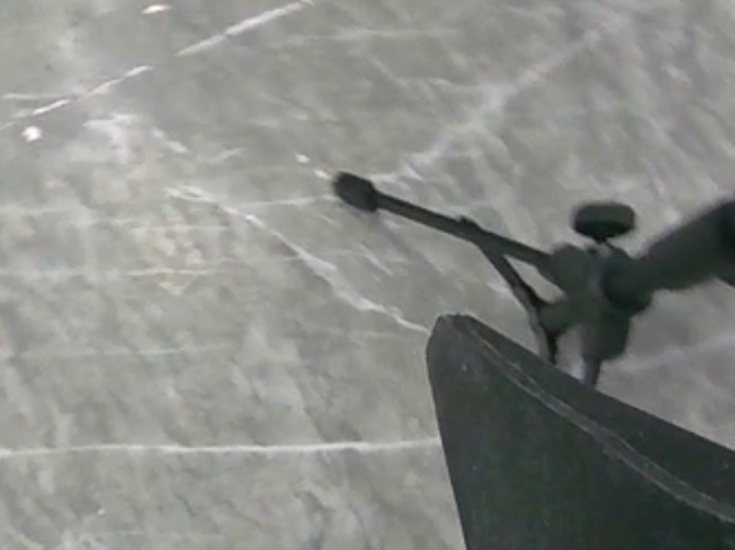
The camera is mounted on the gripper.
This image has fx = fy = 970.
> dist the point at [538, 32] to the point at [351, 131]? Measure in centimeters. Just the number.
10.0
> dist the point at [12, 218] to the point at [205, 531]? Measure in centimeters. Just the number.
15.6
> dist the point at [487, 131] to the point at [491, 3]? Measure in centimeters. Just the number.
6.4
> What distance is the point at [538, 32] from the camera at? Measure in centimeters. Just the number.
46.0
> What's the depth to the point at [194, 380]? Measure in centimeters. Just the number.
40.3
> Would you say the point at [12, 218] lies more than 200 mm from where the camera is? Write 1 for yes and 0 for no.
1
